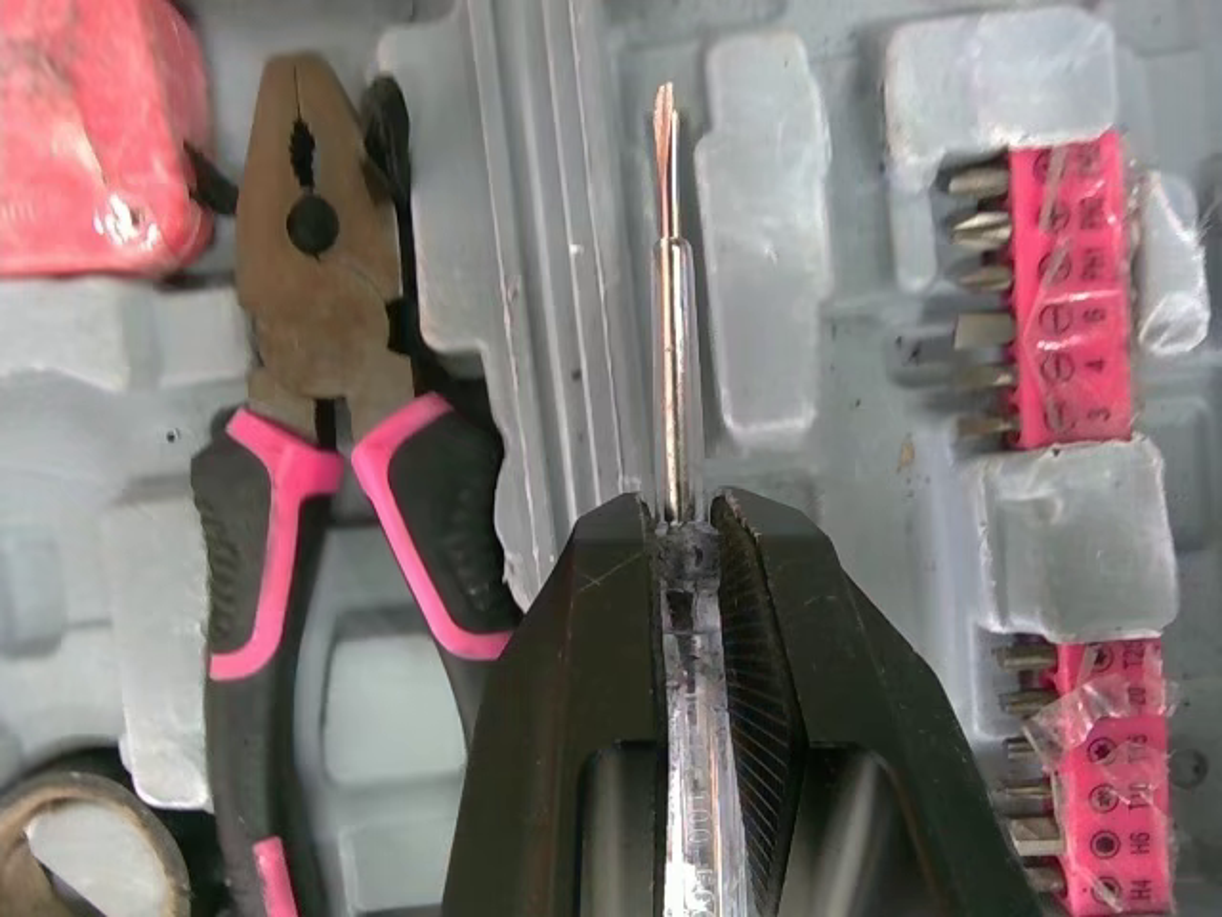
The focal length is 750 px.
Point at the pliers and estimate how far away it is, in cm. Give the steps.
Location: (319, 201)
Edges: (194, 490), (497, 473)
Span in pixels = sqrt((497 - 194)^2 + (490 - 473)^2) = 303 px
Actual span: about 5.1 cm
Distance from the camera = focal length * actual span / span in pixels = 750 * 5.1 / 303 = 12.6 cm
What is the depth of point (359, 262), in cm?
12.0
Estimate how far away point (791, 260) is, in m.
0.121
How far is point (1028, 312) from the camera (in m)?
0.119
